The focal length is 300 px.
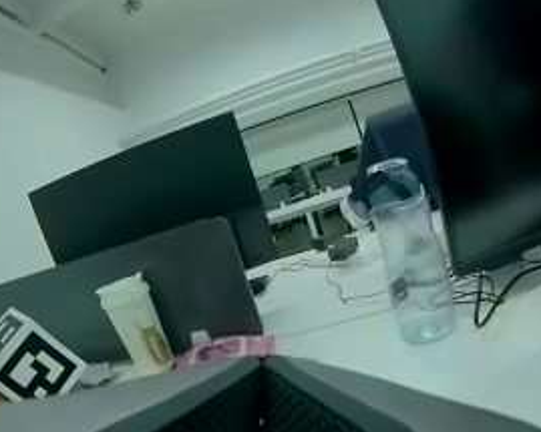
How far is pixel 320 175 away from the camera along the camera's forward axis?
3.624 meters

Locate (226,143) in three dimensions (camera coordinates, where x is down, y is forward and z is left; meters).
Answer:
(-0.163, 0.663, 0.099)

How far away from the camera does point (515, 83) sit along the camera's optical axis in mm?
285

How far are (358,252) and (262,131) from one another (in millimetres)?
3011

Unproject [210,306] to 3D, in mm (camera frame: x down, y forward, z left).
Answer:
(165, 535, 109)

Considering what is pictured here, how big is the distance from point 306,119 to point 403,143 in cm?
263.0

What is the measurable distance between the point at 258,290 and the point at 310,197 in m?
2.720

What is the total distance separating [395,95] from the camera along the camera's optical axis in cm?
327.6

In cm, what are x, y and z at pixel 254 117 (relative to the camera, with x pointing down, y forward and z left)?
(-108.5, 322.7, 17.5)

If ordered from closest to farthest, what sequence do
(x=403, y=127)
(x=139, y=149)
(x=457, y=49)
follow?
(x=457, y=49) < (x=139, y=149) < (x=403, y=127)

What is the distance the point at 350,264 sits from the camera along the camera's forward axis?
826mm

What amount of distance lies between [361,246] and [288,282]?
0.272 meters

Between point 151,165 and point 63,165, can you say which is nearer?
point 151,165

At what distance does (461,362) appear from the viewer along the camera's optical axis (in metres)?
0.319

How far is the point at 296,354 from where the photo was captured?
47.7 centimetres

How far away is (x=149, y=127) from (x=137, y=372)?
3.146 m

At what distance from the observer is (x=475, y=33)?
0.280m

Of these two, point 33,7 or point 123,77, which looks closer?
point 33,7

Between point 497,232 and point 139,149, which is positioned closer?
point 497,232

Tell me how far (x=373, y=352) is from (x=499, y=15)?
47.9 centimetres

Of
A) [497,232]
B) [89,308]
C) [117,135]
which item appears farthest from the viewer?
[117,135]

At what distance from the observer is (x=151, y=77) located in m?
3.247

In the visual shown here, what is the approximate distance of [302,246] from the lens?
360.7 centimetres
